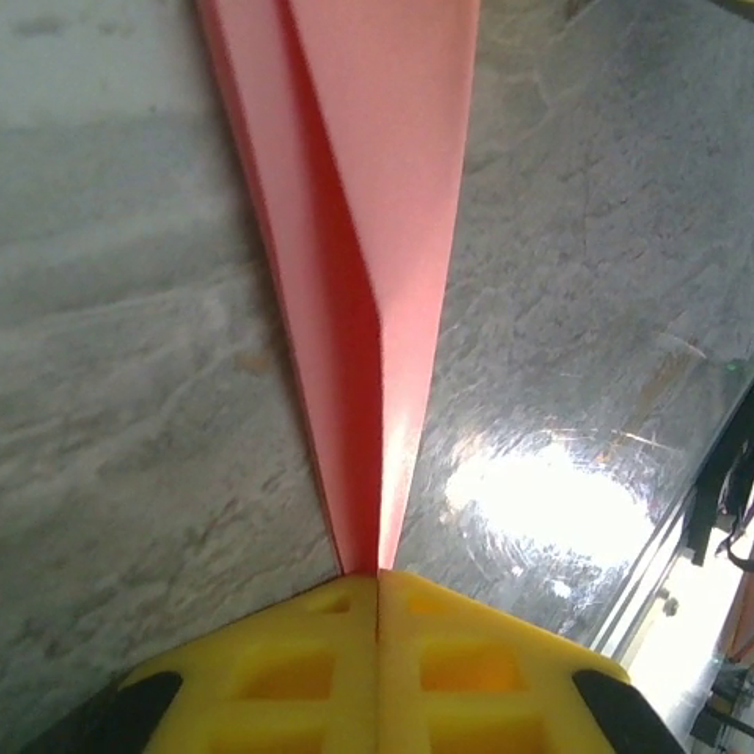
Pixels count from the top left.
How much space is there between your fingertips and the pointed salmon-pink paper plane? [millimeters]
about 71 mm
